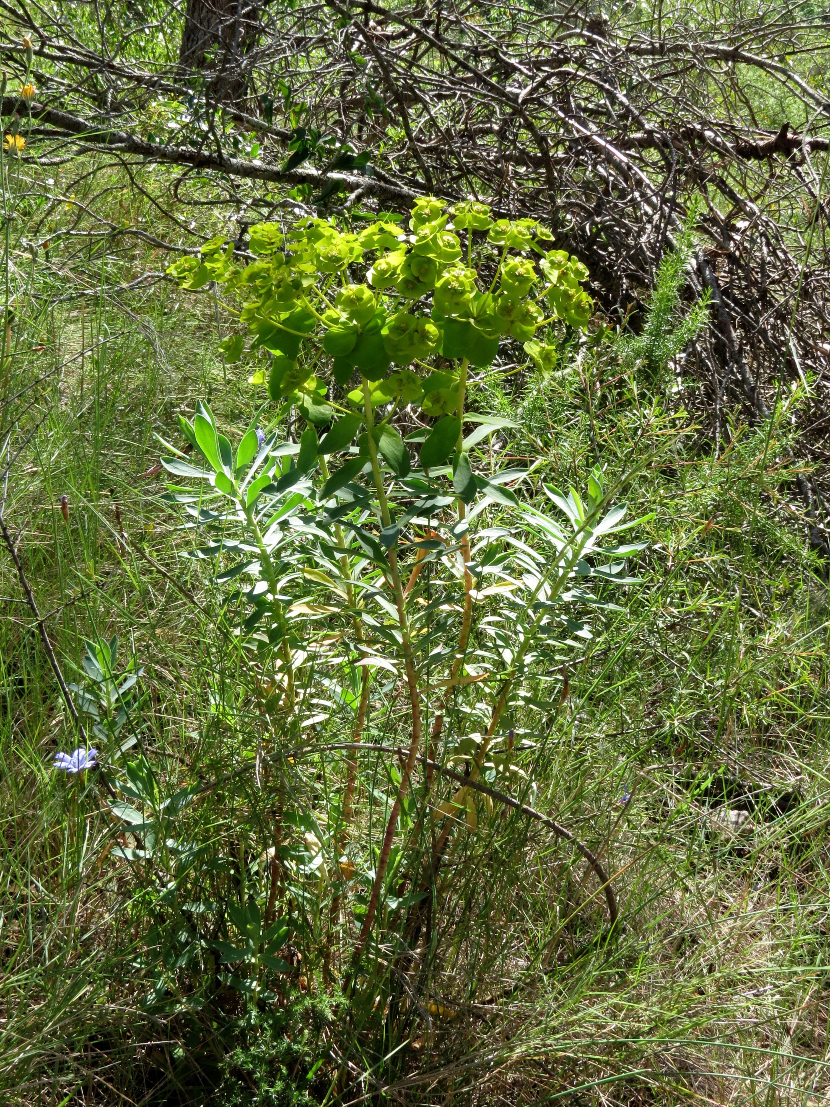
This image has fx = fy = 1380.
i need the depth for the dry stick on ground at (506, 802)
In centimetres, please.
81.8 cm

